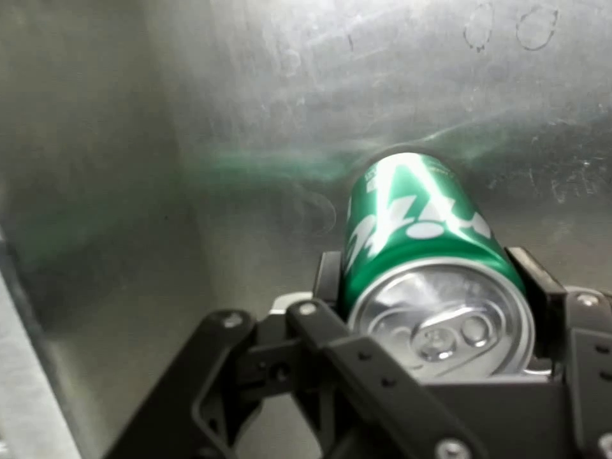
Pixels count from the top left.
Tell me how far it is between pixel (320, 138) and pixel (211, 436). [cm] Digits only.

16.6

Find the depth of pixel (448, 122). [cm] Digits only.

21.5

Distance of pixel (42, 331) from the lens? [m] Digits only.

0.119

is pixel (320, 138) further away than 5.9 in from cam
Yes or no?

yes

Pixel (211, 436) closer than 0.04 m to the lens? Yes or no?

no

